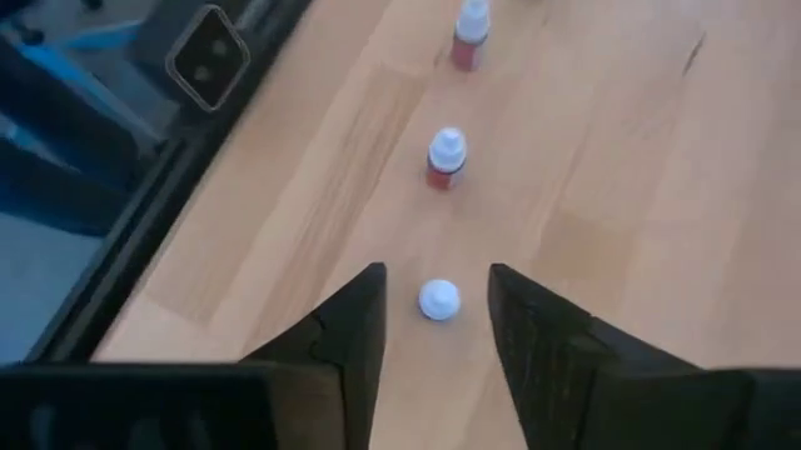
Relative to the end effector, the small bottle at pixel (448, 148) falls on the right.
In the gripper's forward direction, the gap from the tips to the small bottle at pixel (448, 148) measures 9 centimeters.
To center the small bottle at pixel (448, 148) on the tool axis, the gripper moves 1 centimeter right and 2 centimeters up.
